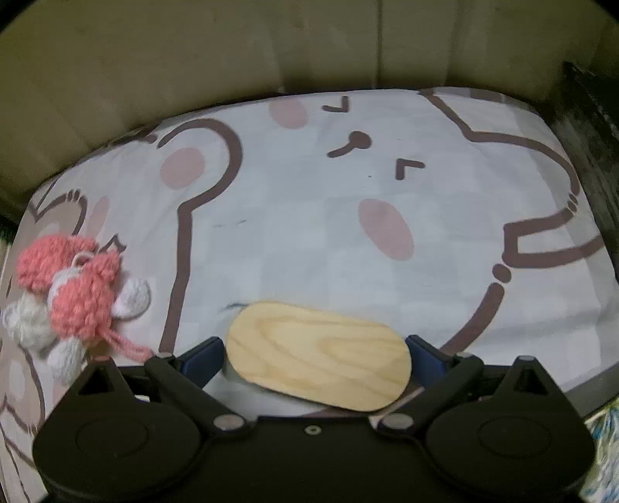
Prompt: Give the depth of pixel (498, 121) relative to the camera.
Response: Around 204 mm.

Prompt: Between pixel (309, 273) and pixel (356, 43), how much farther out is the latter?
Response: 33 mm, approximately.

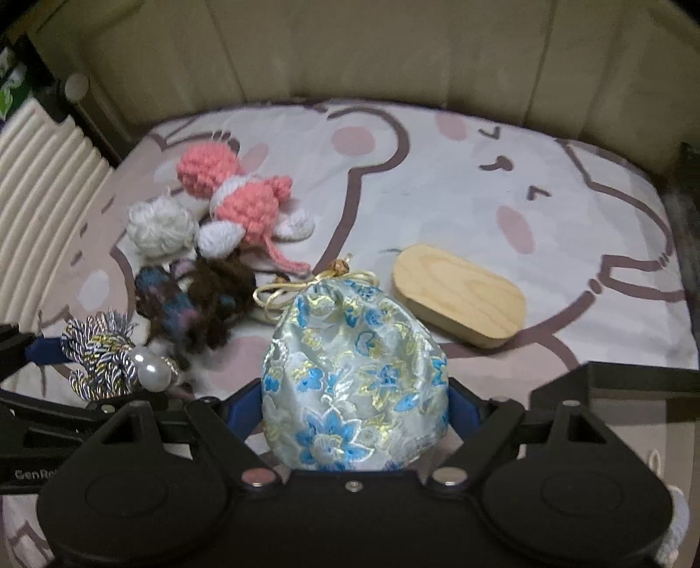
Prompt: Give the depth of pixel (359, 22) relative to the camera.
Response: Around 214 mm.

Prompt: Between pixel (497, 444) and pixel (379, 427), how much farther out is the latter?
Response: 33 mm, approximately.

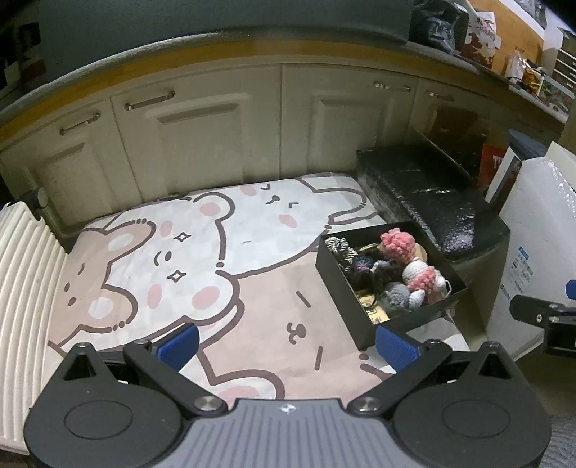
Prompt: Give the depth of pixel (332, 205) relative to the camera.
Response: Around 579 mm.

